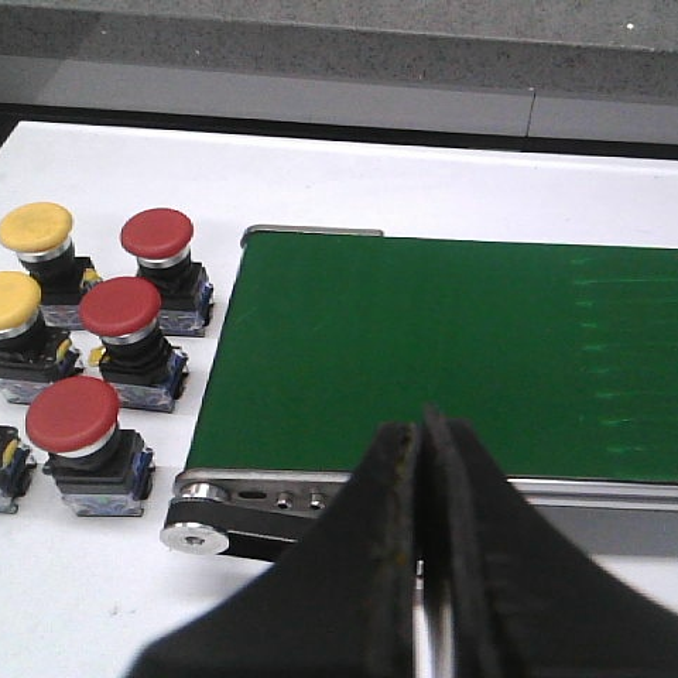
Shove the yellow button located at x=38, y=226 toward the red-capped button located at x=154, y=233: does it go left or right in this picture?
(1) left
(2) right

(2)

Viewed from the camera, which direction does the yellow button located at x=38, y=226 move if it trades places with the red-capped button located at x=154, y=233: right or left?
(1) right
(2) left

(1)

